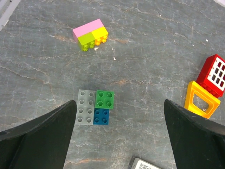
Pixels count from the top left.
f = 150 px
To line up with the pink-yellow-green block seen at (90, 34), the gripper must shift left.
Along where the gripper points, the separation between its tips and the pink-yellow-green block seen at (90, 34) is 200mm.
